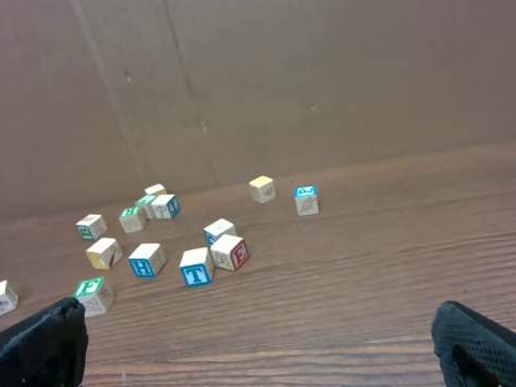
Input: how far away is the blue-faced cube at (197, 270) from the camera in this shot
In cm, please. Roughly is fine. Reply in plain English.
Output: The blue-faced cube at (197, 270) lies at roughly 40 centimetres from the camera.
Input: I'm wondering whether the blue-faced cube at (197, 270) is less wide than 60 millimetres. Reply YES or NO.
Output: YES
